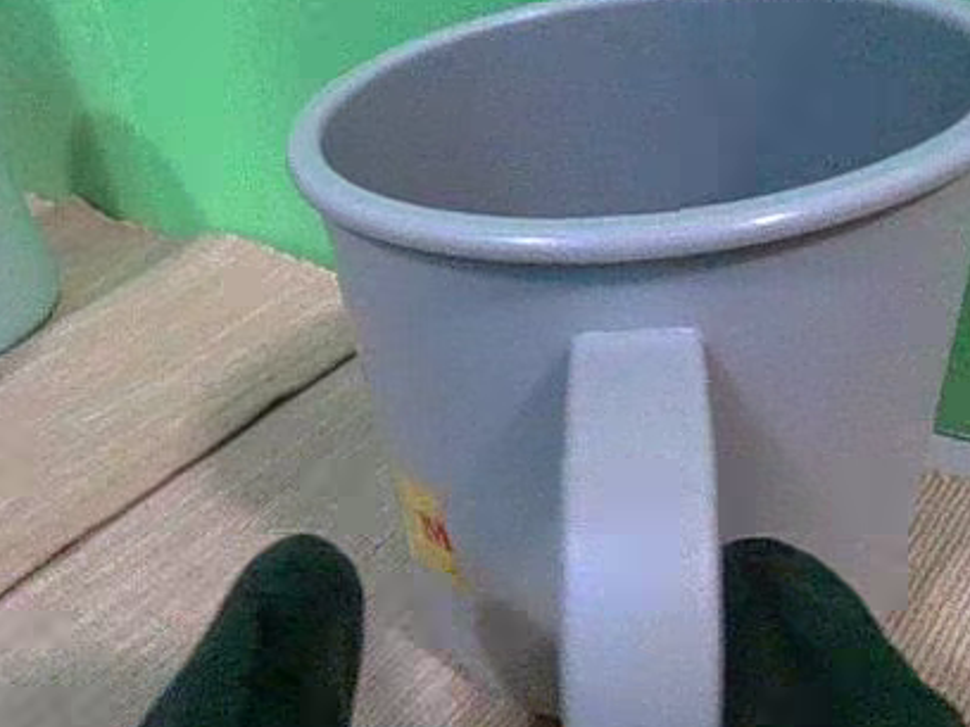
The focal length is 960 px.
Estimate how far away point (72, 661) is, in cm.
19.1
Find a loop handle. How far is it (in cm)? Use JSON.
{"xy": [664, 355], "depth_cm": 9.3}
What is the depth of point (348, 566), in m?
0.09
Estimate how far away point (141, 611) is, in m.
0.20
